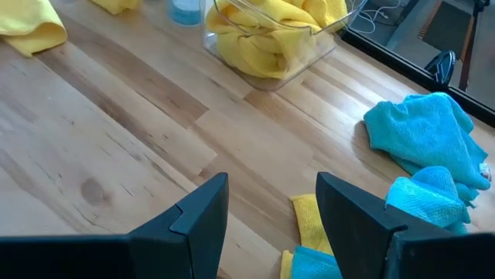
What translation of the gripper, in its own frame, lands the fingertips on the yellow towel at (32, 26), in centimeters? Number only. Count right and up and forward as positive.
Answer: -28.2, 7.8, 23.7
The teal towel at (420, 128) on the left side of the tool? Yes or no?
Answer: no
how much further forward from the fingertips to the teal towel at (420, 128)
I need it in centimeters. Number only.
Answer: 22.3
